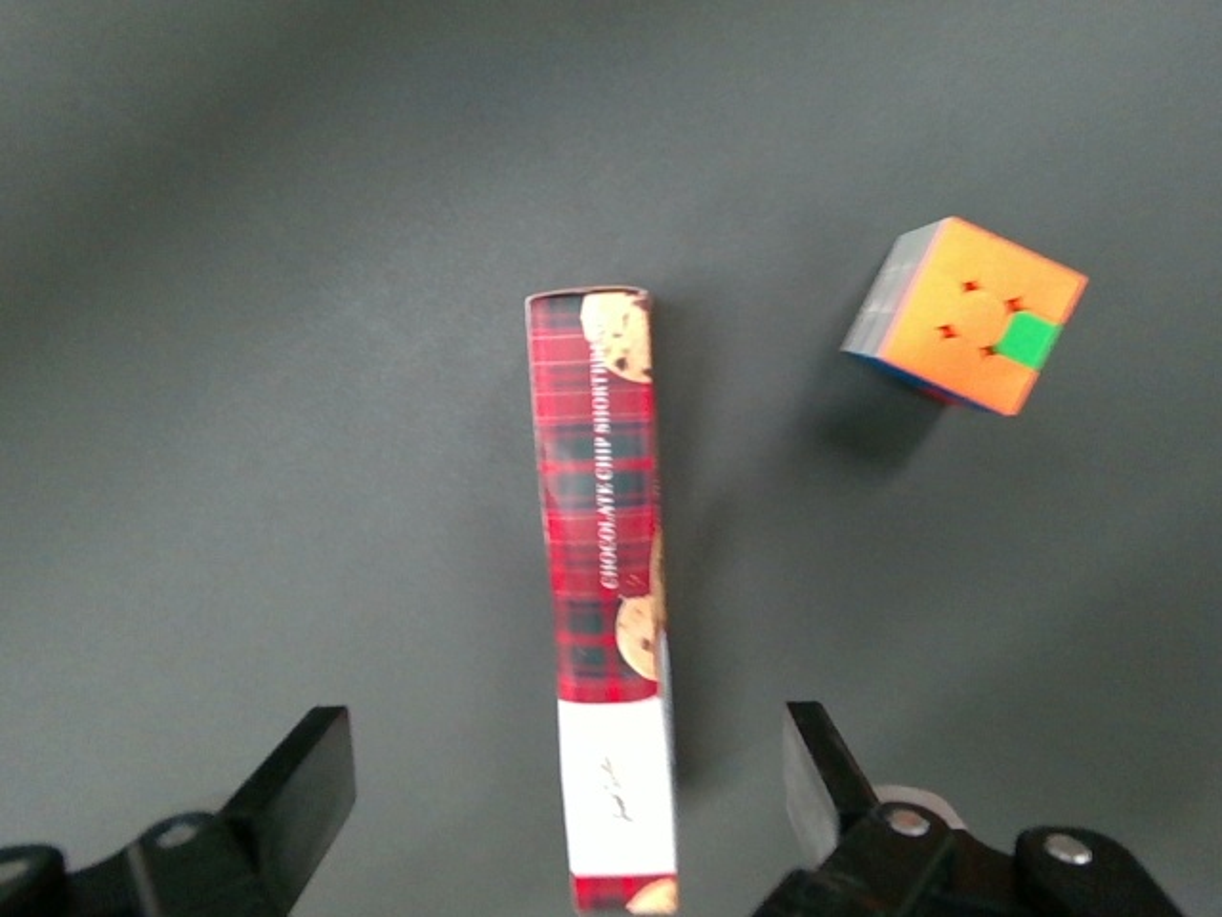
Prompt: Let's figure out how wide the cube at (x=963, y=316) is.
Response: About 3 in

Prompt: Let me know the depth of the cube at (x=963, y=316).
Response: About 11 in

Prompt: Any idea how far the cube at (x=963, y=316) is from the red cookie box at (x=608, y=593)?
Response: About 6 in

